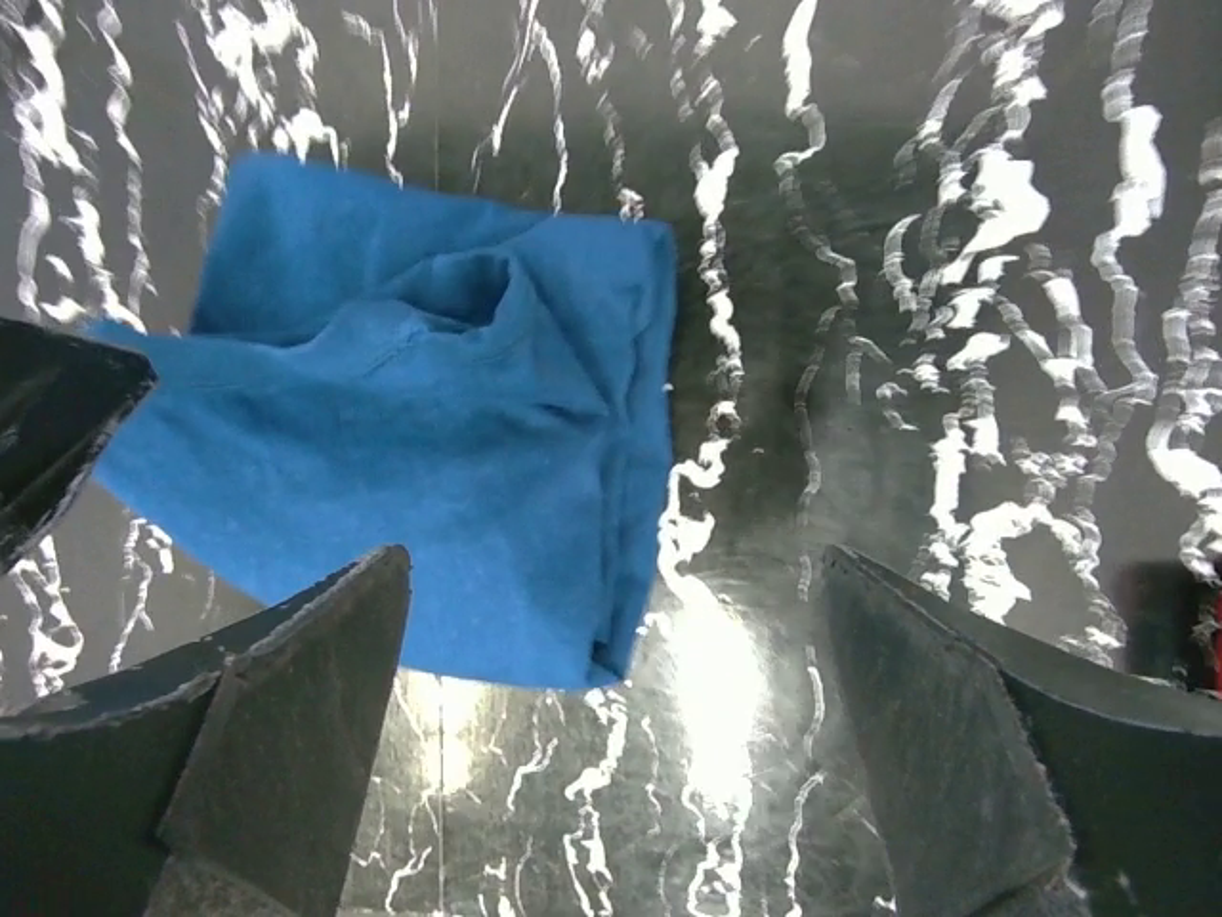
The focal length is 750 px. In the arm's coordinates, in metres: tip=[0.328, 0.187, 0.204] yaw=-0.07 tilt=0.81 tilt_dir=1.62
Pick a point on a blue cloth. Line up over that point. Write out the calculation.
Blue cloth: at (426, 371)
Where the gripper would land: (665, 483)
Offset right in the image ≈ -0.087 m
Offset up in the image ≈ 0.047 m
Image right, in the arm's axes = (cos(yaw), sin(yaw)) = (cos(-0.07), sin(-0.07)) = (0.998, -0.070)
Image up, in the arm's axes = (-sin(yaw), cos(yaw)) = (0.070, 0.998)
Move = offset right × image right + offset up × image up = -0.087 × (0.998, -0.070) + 0.047 × (0.070, 0.998) = (-0.084, 0.053) m
Goal = tip + move = (0.328, 0.187) + (-0.084, 0.053) = (0.244, 0.240) m
Length of the move = √((-0.084)² + 0.053²) = 0.099 m
Lined up before moving (within 0.02 m)? 0.099 ≥ 0.02, so no
